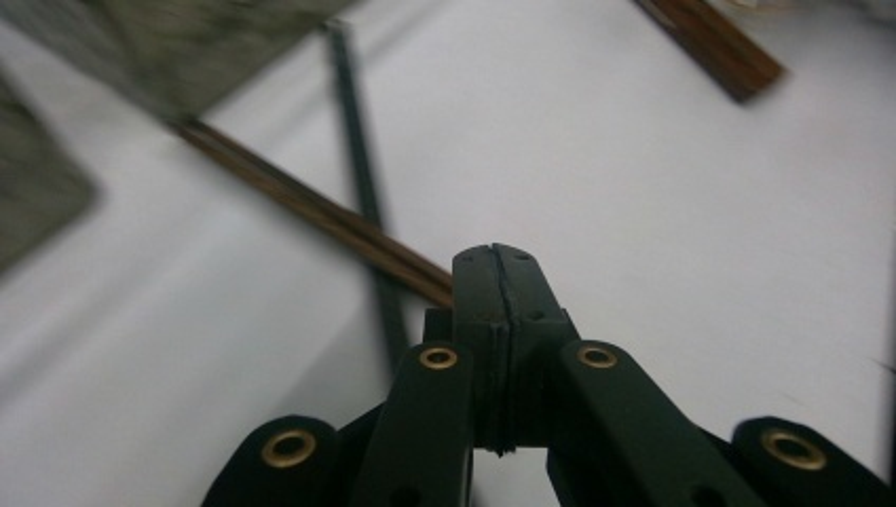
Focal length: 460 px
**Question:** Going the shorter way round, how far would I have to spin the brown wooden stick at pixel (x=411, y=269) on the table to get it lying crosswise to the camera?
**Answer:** approximately 31°

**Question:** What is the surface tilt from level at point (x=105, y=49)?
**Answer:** approximately 89°

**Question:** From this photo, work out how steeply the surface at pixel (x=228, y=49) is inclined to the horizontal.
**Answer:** approximately 89°

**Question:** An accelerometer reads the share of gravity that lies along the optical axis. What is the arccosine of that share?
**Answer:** approximately 28°

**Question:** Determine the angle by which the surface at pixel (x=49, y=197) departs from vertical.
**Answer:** approximately 5°

